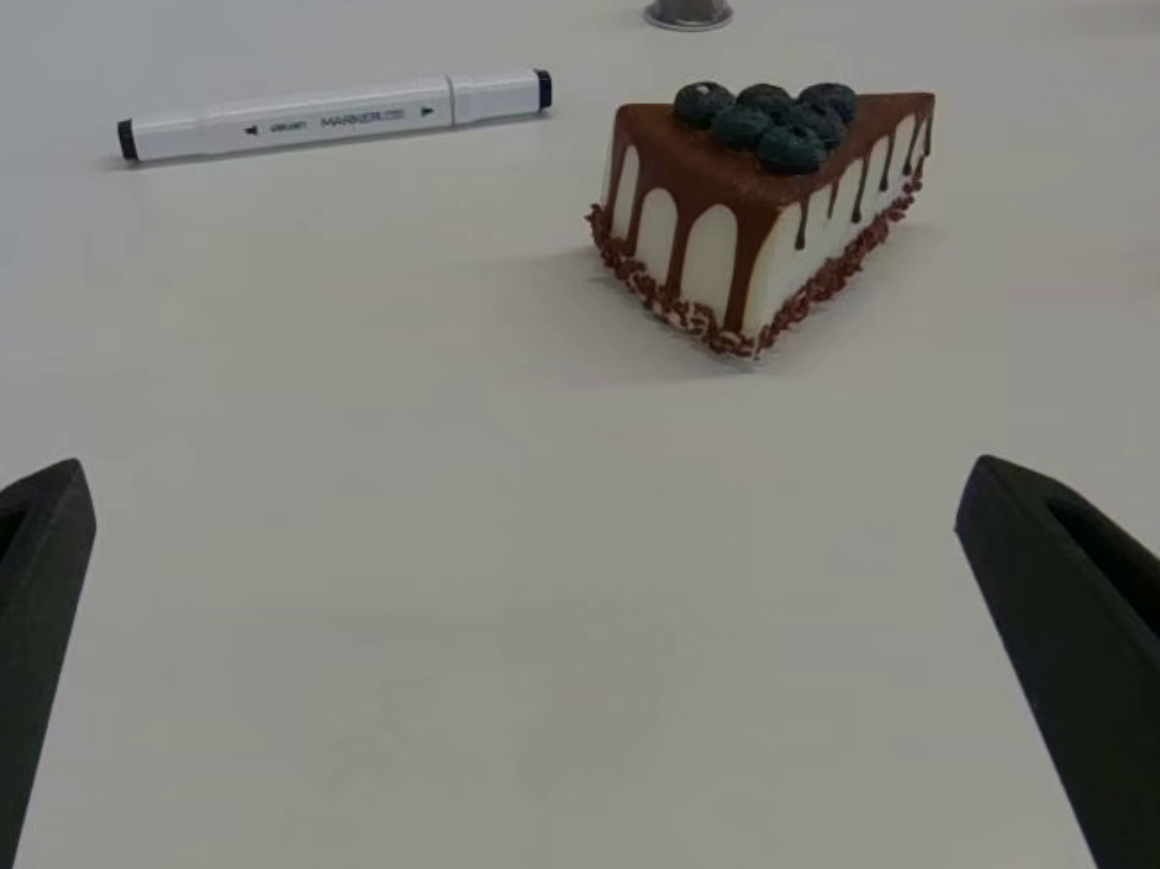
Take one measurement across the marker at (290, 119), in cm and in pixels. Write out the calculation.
Actual size ≈ 15.1 cm
Endpoints: (120, 139), (551, 89)
Size in the image = √((551 − 120)² + (139 − 89)²) = 434 px
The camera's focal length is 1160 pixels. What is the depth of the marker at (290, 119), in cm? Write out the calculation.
Distance = focal length × actual size / size in the image = 1160 × 15.1 / 434 = 40.4 cm
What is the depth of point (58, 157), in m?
0.41
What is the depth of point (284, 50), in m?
0.47
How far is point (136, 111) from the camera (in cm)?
43.6
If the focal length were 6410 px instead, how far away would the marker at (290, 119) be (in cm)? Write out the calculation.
Distance = focal length × actual size / size in the image = 6410 × 15.1 / 434 = 223.0 cm
